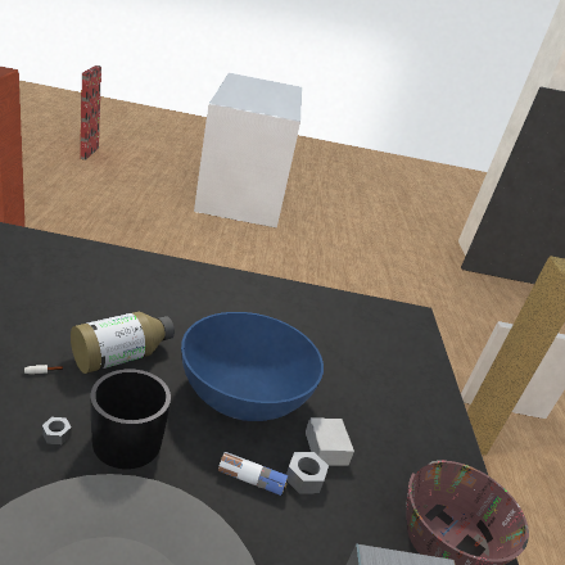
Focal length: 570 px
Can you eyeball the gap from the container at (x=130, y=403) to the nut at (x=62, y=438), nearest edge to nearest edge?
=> 2.2 centimetres
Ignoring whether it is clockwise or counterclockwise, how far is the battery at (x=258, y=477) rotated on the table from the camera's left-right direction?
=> 15°
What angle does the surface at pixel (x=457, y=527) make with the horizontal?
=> 0°
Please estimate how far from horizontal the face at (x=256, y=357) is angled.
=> 44°
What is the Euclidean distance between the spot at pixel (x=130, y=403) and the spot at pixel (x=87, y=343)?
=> 9.0 centimetres
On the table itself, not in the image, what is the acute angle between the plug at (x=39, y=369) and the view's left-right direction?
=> 22°
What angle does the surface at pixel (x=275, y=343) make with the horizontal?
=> 64°
